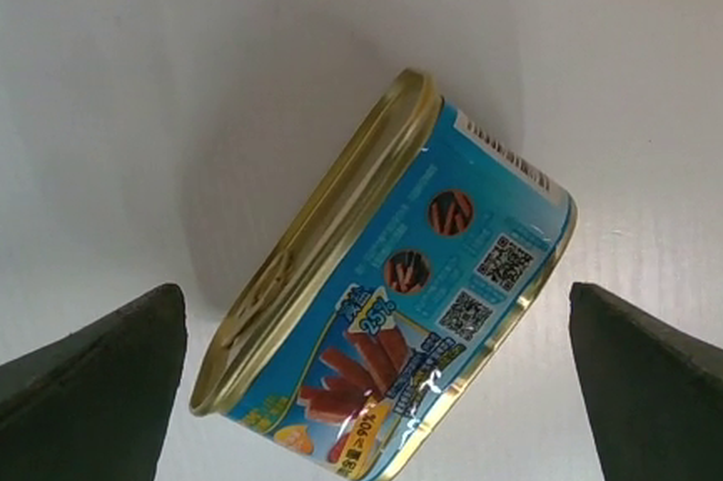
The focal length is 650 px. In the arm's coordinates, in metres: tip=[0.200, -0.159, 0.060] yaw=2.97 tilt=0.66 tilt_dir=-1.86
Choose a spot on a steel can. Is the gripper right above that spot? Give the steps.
Steel can: pixel (431, 236)
Going straight down, the gripper lands at: (376, 300)
Gap right in the image ≈ 0.013 m
Gap up in the image ≈ 0.015 m
Image right, in the arm's axes = (cos(yaw), sin(yaw)) = (cos(2.97), sin(2.97)) = (-0.985, 0.171)
Image up, in the arm's axes = (-sin(yaw), cos(yaw)) = (-0.171, -0.985)
Move = gap right × image right + gap up × image up = 0.013 × (-0.985, 0.171) + 0.015 × (-0.171, -0.985) = (-0.015, -0.013) m
New position = tip + move = (0.200, -0.159) + (-0.015, -0.013) = (0.185, -0.172) m
Length of the move = √((-0.015)² + (-0.013)²) = 0.01985 m
Lined up (within 0.02 m)? 0.01985 < 0.02, so yes
